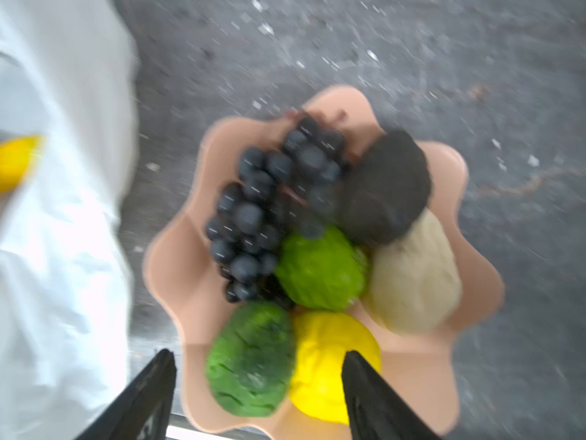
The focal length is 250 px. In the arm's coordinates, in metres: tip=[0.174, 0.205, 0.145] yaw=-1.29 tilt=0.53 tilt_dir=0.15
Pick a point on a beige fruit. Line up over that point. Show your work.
Beige fruit: pixel (414, 274)
Spot straight below the gripper: (250, 310)
Gap right in the image: about 0.111 m
Gap up in the image: about 0.020 m
Image right, in the arm's axes = (cos(yaw), sin(yaw)) = (cos(-1.29), sin(-1.29)) = (0.277, -0.961)
Image up, in the arm's axes = (-sin(yaw), cos(yaw)) = (0.961, 0.277)
Move = gap right * image right + gap up * image up = 0.111 * (0.277, -0.961) + 0.020 * (0.961, 0.277) = (0.050, -0.101) m
Target = tip + move = (0.174, 0.205) + (0.050, -0.101) = (0.224, 0.104) m
Length of the move = sqrt(0.050^2 + (-0.101)^2) = 0.113 m
Lined up already (within 0.02 m)? 0.113 >= 0.02, so no
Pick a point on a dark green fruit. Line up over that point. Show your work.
Dark green fruit: pixel (250, 362)
Spot straight below the gripper: (250, 310)
Gap right in the image: about 0.000 m
Gap up in the image: about -0.025 m
Image right, in the arm's axes = (cos(yaw), sin(yaw)) = (cos(-1.29), sin(-1.29)) = (0.277, -0.961)
Image up, in the arm's axes = (-sin(yaw), cos(yaw)) = (0.961, 0.277)
Move = gap right * image right + gap up * image up = 0.000 * (0.277, -0.961) + (-0.025) * (0.961, 0.277) = (-0.024, -0.007) m
Target = tip + move = (0.174, 0.205) + (-0.024, -0.007) = (0.150, 0.198) m
Length of the move = sqrt((-0.024)^2 + (-0.007)^2) = 0.025 m
Lined up already (within 0.02 m)? 0.025 >= 0.02, so no
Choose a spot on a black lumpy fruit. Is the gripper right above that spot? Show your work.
Black lumpy fruit: pixel (384, 186)
Spot straight below the gripper: (250, 310)
Gap right in the image: about 0.077 m
Gap up in the image: about 0.071 m
Image right, in the arm's axes = (cos(yaw), sin(yaw)) = (cos(-1.29), sin(-1.29)) = (0.277, -0.961)
Image up, in the arm's axes = (-sin(yaw), cos(yaw)) = (0.961, 0.277)
Move = gap right * image right + gap up * image up = 0.077 * (0.277, -0.961) + 0.071 * (0.961, 0.277) = (0.090, -0.054) m
Target = tip + move = (0.174, 0.205) + (0.090, -0.054) = (0.264, 0.151) m
Length of the move = sqrt(0.090^2 + (-0.054)^2) = 0.105 m
Lined up (within 0.02 m)? 0.105 >= 0.02, so no
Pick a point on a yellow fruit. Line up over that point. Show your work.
Yellow fruit: pixel (323, 380)
Spot straight below the gripper: (250, 310)
Gap right in the image: about 0.047 m
Gap up in the image: about -0.042 m
Image right, in the arm's axes = (cos(yaw), sin(yaw)) = (cos(-1.29), sin(-1.29)) = (0.277, -0.961)
Image up, in the arm's axes = (-sin(yaw), cos(yaw)) = (0.961, 0.277)
Move = gap right * image right + gap up * image up = 0.047 * (0.277, -0.961) + (-0.042) * (0.961, 0.277) = (-0.027, -0.057) m
Target = tip + move = (0.174, 0.205) + (-0.027, -0.057) = (0.147, 0.148) m
Length of the move = sqrt((-0.027)^2 + (-0.057)^2) = 0.063 m
Lined up already (within 0.02 m)? 0.063 >= 0.02, so no
